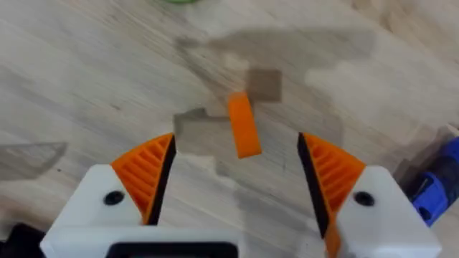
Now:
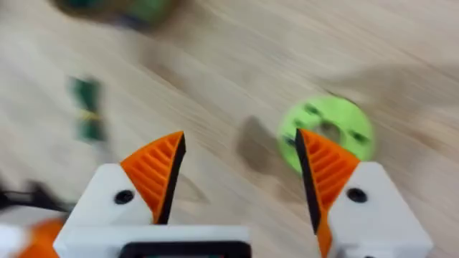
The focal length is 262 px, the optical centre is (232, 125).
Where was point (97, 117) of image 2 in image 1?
out of view
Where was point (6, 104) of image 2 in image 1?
out of view
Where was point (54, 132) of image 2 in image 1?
out of view
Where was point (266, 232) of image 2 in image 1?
[126, 79]
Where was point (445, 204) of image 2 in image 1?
[290, 14]
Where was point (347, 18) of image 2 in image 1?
out of view
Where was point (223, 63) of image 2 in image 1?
out of view
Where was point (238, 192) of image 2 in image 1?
[84, 35]
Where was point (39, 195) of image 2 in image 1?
out of view
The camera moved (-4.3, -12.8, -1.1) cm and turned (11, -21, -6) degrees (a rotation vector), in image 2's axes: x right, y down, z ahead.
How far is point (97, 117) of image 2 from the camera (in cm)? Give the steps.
Same point in image 1: out of view, so can't triangulate
Depth by eye ≈ 40.0 cm
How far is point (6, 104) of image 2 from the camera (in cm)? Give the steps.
Same point in image 1: out of view, so can't triangulate
Depth by eye ≈ 48.1 cm
